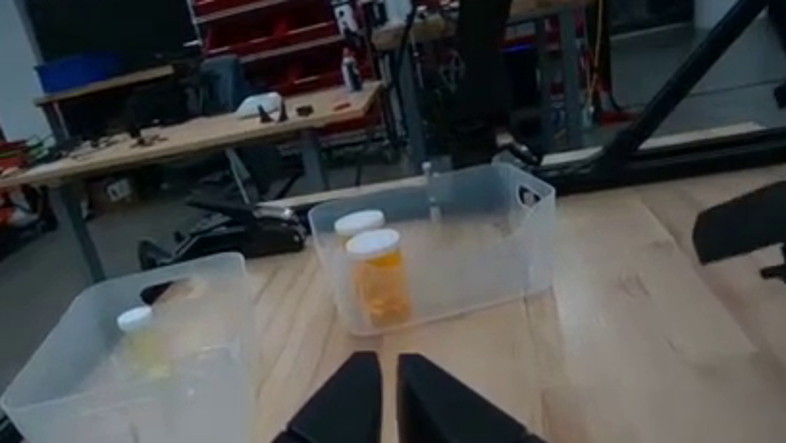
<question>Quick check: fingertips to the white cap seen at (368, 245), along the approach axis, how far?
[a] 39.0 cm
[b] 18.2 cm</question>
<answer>[a] 39.0 cm</answer>
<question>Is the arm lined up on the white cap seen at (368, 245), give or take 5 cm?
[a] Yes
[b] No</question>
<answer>[b] No</answer>
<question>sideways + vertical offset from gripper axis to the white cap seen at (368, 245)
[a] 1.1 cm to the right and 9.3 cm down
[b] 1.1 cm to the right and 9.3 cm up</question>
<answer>[a] 1.1 cm to the right and 9.3 cm down</answer>
